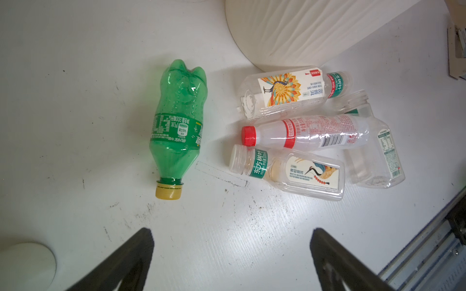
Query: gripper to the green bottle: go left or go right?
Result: Left
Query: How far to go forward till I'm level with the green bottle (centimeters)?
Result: 11.4 cm
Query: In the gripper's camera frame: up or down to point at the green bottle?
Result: Up
